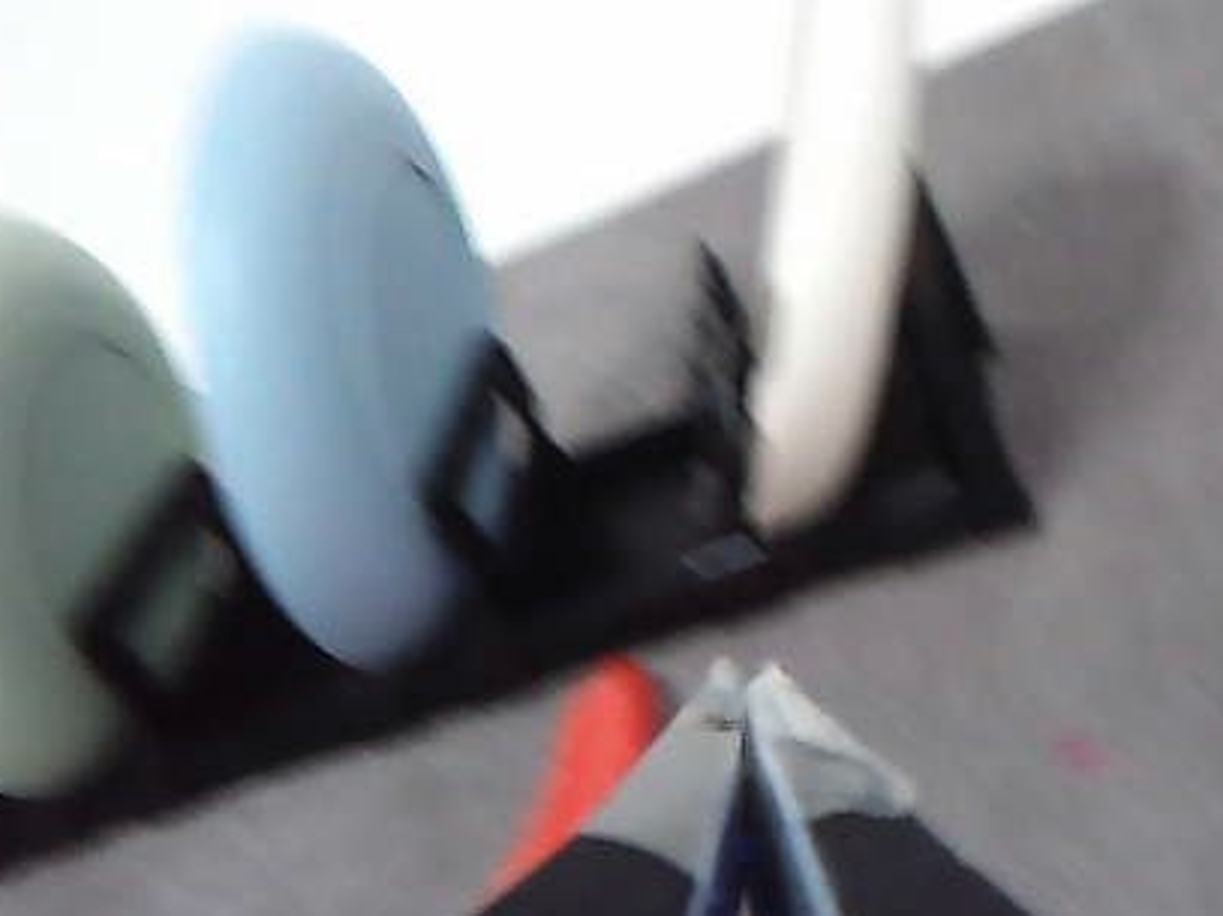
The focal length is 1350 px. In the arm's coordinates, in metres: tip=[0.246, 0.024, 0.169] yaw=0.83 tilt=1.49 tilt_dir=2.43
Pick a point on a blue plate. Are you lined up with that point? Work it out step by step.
Blue plate: pixel (341, 286)
Going straight down, the gripper lands: below the image
Offset right in the image ≈ -0.117 m
Offset up in the image ≈ 0.242 m
Image right, in the arm's axes = (cos(yaw), sin(yaw)) = (cos(0.83), sin(0.83)) = (0.675, 0.738)
Image up, in the arm's axes = (-sin(yaw), cos(yaw)) = (-0.738, 0.675)
Move = offset right × image right + offset up × image up = -0.117 × (0.675, 0.738) + 0.242 × (-0.738, 0.675) = (-0.258, 0.077) m
New position = tip + move = (0.246, 0.024) + (-0.258, 0.077) = (-0.012, 0.101) m
Distance to move = √((-0.258)² + 0.077²) = 0.269 m
Lined up (within 0.02 m)? 0.269 ≥ 0.02, so no
